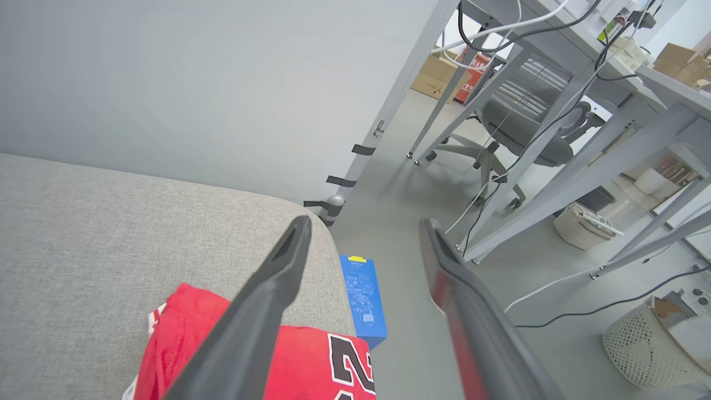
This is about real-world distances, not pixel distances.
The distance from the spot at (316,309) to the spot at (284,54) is 37.0 cm.
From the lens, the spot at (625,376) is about 85.1 cm away.
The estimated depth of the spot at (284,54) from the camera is 41.4 cm.
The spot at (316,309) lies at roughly 31.7 cm from the camera.
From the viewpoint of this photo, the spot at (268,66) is 42.3 cm away.
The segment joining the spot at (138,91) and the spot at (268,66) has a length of 20.8 cm.
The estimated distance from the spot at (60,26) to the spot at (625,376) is 163.2 cm.
